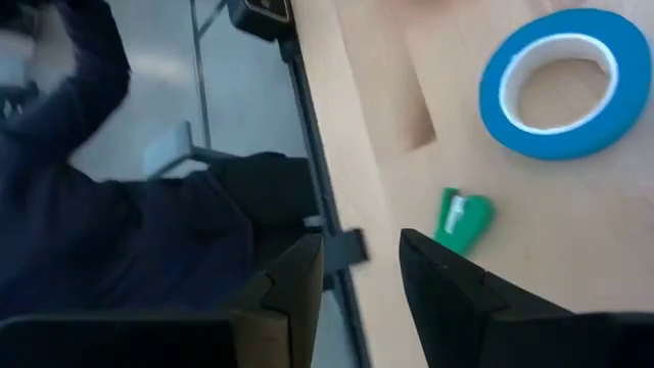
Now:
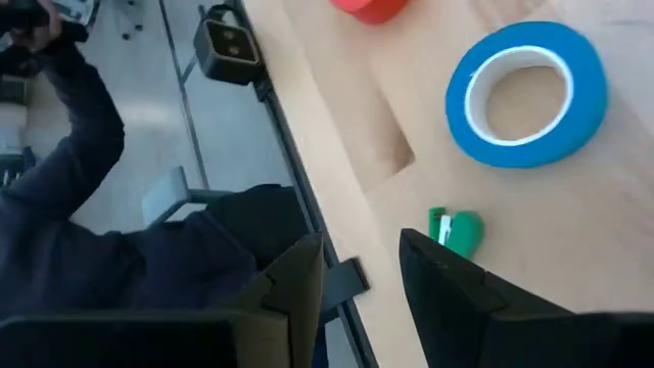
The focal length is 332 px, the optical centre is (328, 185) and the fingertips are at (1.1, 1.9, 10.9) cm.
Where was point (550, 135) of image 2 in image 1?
[581, 129]
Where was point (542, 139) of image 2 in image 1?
[572, 132]
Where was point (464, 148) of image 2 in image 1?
[491, 132]
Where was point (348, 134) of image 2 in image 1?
[371, 105]
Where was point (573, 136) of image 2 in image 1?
[604, 133]
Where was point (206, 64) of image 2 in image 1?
[236, 12]
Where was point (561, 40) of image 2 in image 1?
[615, 32]
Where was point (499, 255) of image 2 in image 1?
[504, 241]
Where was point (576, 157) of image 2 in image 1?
[603, 155]
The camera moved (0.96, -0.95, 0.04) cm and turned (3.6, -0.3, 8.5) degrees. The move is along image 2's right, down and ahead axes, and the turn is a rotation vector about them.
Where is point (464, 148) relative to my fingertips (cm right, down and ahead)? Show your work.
Same point in image 1: (491, 132)
Lens distortion: small
With the camera's turn undone = (491, 132) rotated by (-3.6, 0.3, -8.5) degrees = (483, 130)
Parallax in x = 483 - 464 = 19 px
Pixels from centre = 483 - 328 = 155 px
Depth = (focal length * move right - pixels from centre * move ahead) / parallax = (332 * 0.96 - 155 * 0.04) / 19 = (318.72 - 6.2) / 19 = 312.52 / 19 = 16.4 cm
Right of the camera = (x - centre x) * depth / focal length = (464 - 328) * 16.4 / 332 = 6.7 cm
Down from the camera = (y - centre y) * depth / focal length = (148 - 185) * 16.4 / 332 = -1.8 cm
From the fingertips = (right, down, depth) - fingertips = (6.7, -1.8, 16.4) - (1.1, 1.9, 10.9) = (5.6, -3.7, 5.5) cm
Would closing now pinch that exact spot? no
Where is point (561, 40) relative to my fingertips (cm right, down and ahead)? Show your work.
Same point in image 1: (615, 32)
Lens distortion: small
With the camera's turn undone = (615, 32) rotated by (-3.6, 0.3, -8.5) degrees = (586, 17)
Parallax in x = 586 - 561 = 25 px
Pixels from centre = 586 - 328 = 258 px
Depth = (focal length * move right - pixels from centre * move ahead) / parallax = (332 * 0.96 - 258 * 0.04) / 25 = (318.72 - 10.32) / 25 = 308.4 / 25 = 12.3 cm
Right of the camera = (x - centre x) * depth / focal length = (561 - 328) * 12.3 / 332 = 8.6 cm
Down from the camera = (y - centre y) * depth / focal length = (40 - 185) * 12.3 / 332 = -5.4 cm
From the fingertips = (right, down, depth) - fingertips = (8.6, -5.4, 12.3) - (1.1, 1.9, 10.9) = (7.5, -7.3, 1.4) cm
Would closing now pinch that exact spot? no
